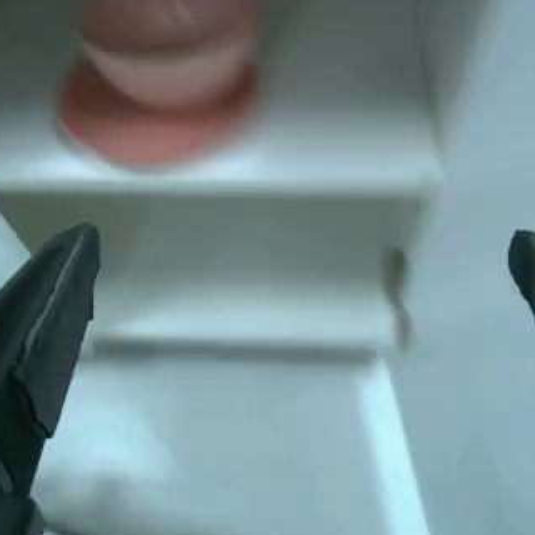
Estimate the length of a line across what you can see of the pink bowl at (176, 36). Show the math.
Actual size ≈ 14.2 cm
Opposite edges: (82, 36), (257, 36)
Size in pixels = 257 − 82 = 175 px
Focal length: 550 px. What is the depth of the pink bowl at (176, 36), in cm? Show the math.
Distance = focal length × actual size ÷ size in pixels = 550 × 14.2 ÷ 175 = 44.6 cm
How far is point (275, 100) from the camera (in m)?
0.481
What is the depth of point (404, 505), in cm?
67.5
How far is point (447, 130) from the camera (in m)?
0.404
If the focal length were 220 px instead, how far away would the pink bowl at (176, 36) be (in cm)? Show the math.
Distance = focal length × actual size ÷ size in pixels = 220 × 14.2 ÷ 175 = 17.9 cm
